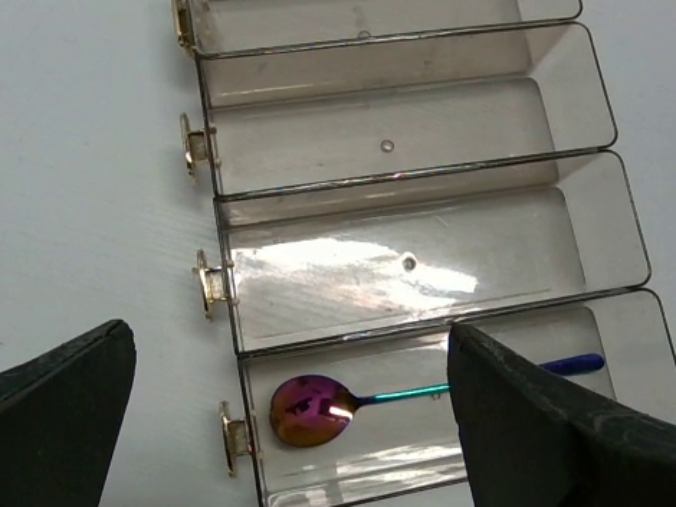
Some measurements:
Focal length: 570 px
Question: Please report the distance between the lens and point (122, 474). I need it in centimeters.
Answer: Estimated at 30.8 centimeters.

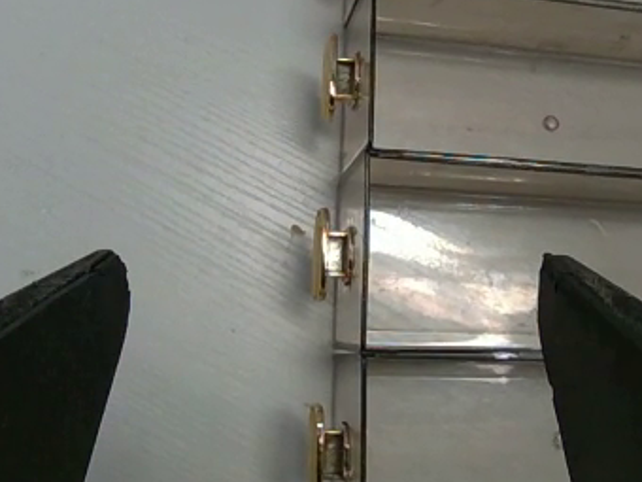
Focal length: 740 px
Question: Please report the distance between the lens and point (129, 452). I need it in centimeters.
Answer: Estimated at 32.9 centimeters.

